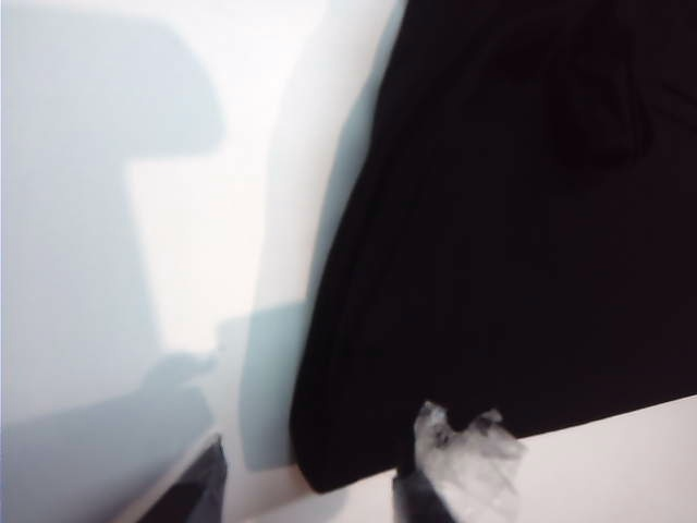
Quick one: point (243, 87) or point (501, 338), which is farther out from the camera? Answer in a sentence. That would be point (501, 338).
How far does point (209, 24) lie from the point of view of this shot? Tell me briefly. Estimated at 0.117 metres.
So how much further back is point (522, 491) than point (462, 157), then? Answer in a sentence. The gap is 0.042 metres.
quick q: point (602, 341) under 0.47 metres from the cam? (Y/N) Y
How far does the camera sit from point (148, 388)? Tell me briefly. Looks like 0.113 metres.
